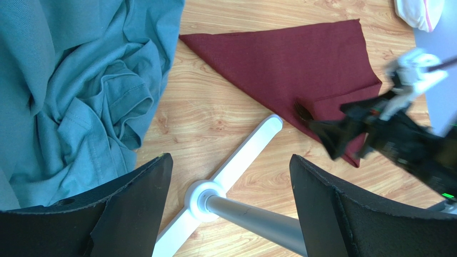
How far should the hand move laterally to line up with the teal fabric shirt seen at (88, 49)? 7.0 in left
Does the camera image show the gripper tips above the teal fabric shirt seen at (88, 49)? no
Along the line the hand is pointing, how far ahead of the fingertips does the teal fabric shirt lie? 6.9 in
